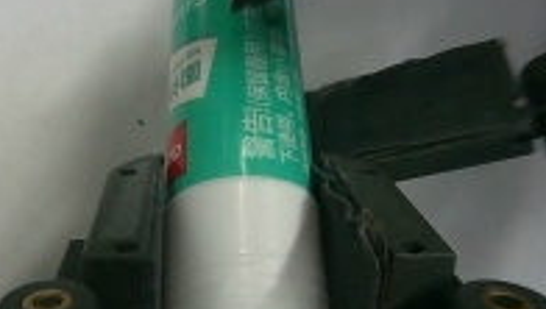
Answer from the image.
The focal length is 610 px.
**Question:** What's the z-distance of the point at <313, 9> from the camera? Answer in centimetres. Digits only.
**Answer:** 21

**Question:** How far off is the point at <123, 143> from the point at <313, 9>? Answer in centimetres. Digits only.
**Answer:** 8

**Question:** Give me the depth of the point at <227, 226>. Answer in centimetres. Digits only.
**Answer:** 8

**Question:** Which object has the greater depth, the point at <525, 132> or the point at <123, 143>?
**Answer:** point at <123, 143>

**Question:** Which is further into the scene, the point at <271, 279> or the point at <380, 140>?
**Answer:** point at <380, 140>

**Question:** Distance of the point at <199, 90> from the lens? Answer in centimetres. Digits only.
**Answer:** 9

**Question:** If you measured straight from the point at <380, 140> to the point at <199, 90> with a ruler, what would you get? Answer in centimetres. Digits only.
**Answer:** 4

